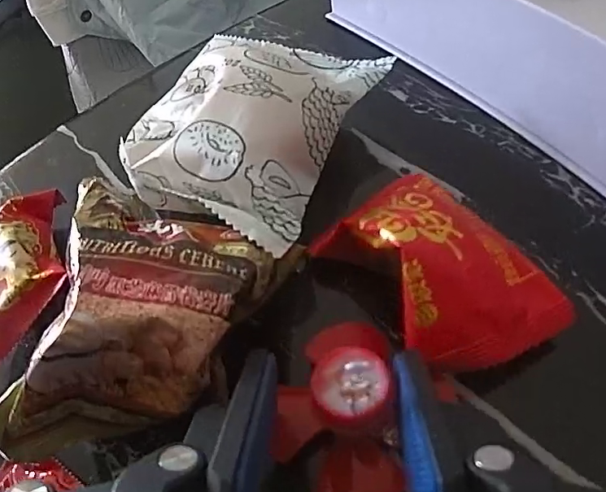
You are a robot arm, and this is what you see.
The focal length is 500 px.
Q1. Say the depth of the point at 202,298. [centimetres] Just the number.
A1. 11.7

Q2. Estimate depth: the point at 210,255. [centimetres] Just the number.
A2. 12.9

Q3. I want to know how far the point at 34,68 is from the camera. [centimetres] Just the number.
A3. 78.6

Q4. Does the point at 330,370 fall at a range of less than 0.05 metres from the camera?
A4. no

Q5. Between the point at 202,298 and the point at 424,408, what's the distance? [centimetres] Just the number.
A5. 5.7

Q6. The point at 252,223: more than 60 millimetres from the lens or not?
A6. yes

